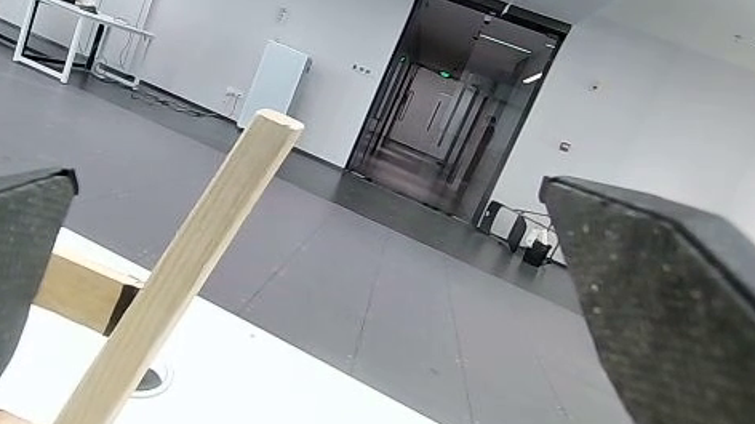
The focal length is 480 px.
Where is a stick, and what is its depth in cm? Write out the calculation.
Pixel: (271, 136)
Edge pixels: (133, 303), (171, 328)
Size in the image = sqrt((171 - 133)**2 + (328 - 303)**2) = 45 px
True size ~ 1.9 cm
Distance from the camera = focal length * true size / size in the image = 480 * 1.9 / 45 = 20.3 cm
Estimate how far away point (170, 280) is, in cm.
19.9
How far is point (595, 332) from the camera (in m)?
0.076
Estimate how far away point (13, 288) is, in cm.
7.4
